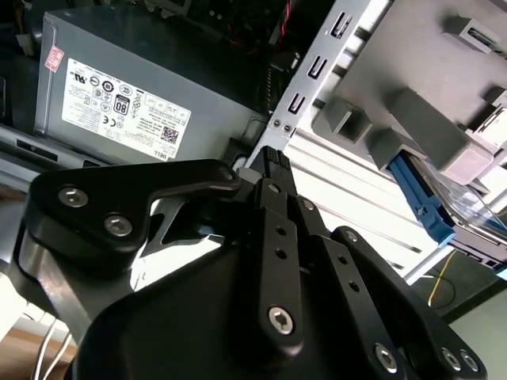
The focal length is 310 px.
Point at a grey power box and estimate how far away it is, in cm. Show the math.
Position in the image: (138, 90)
Edge pixels: (38, 78), (255, 93)
Span in the image = √((255 - 38)² + (93 - 78)²) = 218 px
Real span ≈ 13.7 cm
Depth = focal length × real span / span in the image = 310 × 13.7 / 218 = 19.5 cm
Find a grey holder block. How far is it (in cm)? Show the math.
Position in the image: (478, 37)
Edge pixels: (452, 19), (491, 47)
Span in the image = √((491 - 452)² + (47 - 19)²) = 48 px
Real span ≈ 4.4 cm
Depth = focal length × real span / span in the image = 310 × 4.4 / 48 = 28.4 cm
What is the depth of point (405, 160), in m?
0.319
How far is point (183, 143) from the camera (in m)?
0.210
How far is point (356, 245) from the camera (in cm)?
11.4
